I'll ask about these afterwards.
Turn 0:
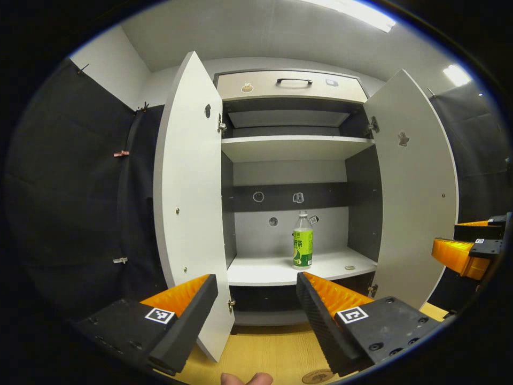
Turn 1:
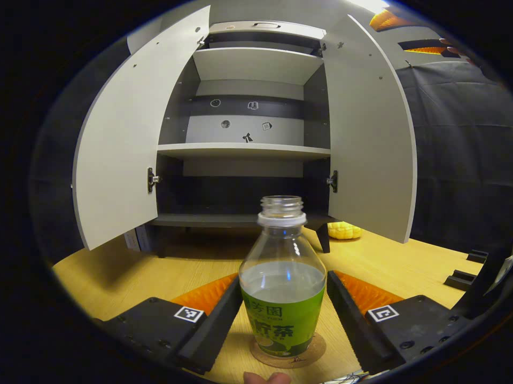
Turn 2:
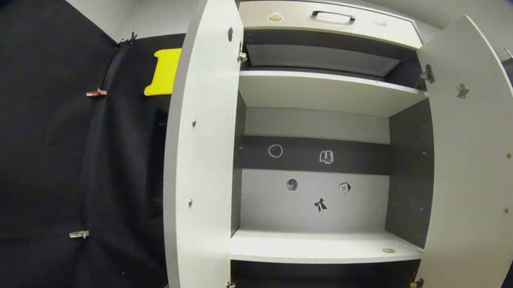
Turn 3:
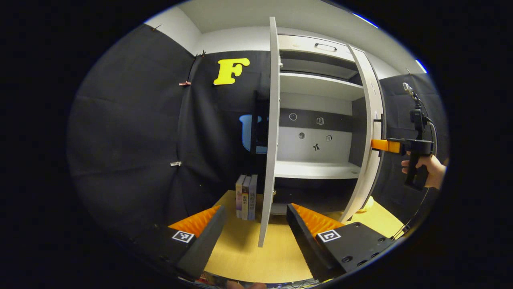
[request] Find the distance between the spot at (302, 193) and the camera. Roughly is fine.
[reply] ~0.66 m.
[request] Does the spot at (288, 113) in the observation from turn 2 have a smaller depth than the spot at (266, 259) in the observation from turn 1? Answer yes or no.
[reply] No.
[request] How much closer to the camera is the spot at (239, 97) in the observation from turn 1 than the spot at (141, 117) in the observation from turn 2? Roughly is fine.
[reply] 0.31 m.
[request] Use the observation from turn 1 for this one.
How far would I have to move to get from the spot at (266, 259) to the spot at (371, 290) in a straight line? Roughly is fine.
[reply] ~0.08 m.
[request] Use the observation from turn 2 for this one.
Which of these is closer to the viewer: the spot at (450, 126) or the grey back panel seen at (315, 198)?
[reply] The spot at (450, 126).
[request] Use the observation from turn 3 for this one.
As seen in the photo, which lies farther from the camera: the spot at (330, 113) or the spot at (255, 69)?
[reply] The spot at (255, 69).
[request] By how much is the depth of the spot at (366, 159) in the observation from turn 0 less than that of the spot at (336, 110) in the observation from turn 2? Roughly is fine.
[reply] 0.23 m.
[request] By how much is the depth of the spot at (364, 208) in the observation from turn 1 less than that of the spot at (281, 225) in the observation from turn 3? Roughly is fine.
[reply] 0.24 m.
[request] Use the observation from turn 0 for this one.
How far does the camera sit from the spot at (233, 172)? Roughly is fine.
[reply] ~0.72 m.
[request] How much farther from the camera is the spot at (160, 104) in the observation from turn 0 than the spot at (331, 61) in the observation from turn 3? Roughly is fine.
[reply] 0.53 m.
